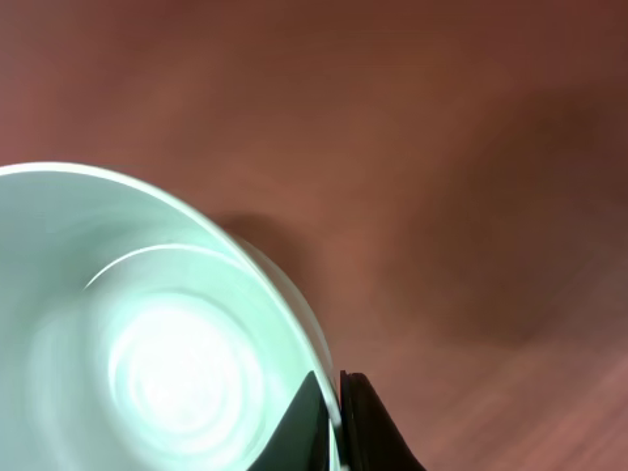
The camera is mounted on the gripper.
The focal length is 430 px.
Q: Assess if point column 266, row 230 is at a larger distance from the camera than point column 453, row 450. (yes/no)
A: yes
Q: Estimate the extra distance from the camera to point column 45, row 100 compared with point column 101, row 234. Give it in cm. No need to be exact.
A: 32 cm
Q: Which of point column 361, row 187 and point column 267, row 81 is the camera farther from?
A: point column 267, row 81
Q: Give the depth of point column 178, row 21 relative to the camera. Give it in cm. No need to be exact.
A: 39 cm
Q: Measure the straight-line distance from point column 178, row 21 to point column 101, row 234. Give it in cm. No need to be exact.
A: 33 cm
